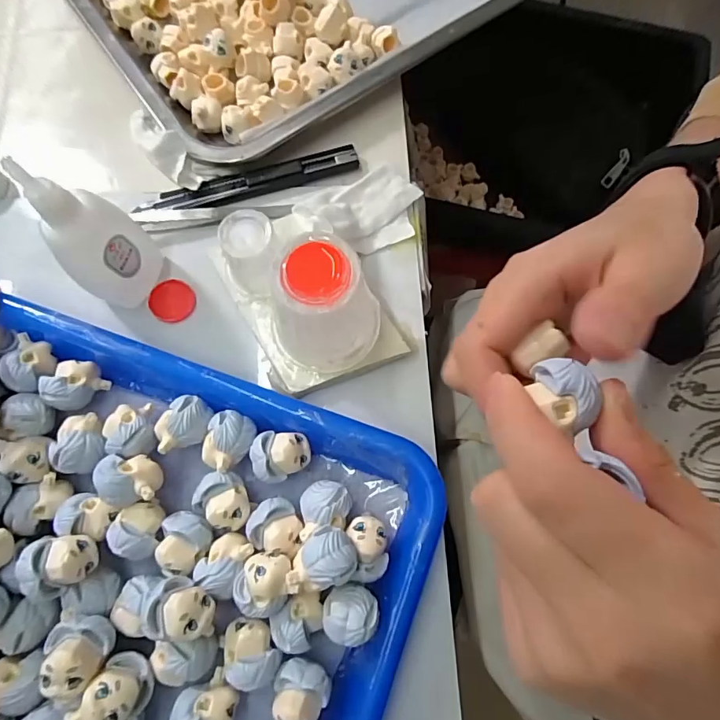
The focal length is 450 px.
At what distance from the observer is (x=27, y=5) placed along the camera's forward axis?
32.1cm

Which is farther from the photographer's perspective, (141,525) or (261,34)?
(261,34)

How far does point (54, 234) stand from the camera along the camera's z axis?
8.21 inches

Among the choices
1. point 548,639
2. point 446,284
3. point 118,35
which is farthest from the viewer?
point 446,284

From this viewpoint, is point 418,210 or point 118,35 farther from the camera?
point 118,35

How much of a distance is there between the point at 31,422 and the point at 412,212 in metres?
0.236

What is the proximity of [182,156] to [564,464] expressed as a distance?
0.892 ft

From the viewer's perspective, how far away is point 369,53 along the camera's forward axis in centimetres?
29.8

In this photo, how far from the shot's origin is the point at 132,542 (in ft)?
0.669

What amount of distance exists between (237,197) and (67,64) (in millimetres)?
169

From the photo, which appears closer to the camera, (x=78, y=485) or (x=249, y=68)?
(x=78, y=485)

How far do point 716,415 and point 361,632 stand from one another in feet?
0.595

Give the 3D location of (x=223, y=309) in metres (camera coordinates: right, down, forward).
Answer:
(-0.079, -0.029, 0.267)

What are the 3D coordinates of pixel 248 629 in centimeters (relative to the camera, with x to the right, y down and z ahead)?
(-4.9, 11.9, 19.8)

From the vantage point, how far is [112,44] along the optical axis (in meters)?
0.295

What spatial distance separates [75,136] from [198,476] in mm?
266

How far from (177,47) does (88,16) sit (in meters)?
0.062

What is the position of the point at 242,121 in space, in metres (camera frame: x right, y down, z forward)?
(-0.072, -0.146, 0.281)

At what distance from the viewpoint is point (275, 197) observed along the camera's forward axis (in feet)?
0.939

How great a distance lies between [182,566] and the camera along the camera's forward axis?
0.204m

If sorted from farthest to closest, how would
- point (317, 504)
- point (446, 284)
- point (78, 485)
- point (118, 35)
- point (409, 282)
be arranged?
1. point (446, 284)
2. point (118, 35)
3. point (409, 282)
4. point (78, 485)
5. point (317, 504)

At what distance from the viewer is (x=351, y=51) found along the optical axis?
0.284 metres

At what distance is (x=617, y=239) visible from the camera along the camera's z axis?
0.157 metres
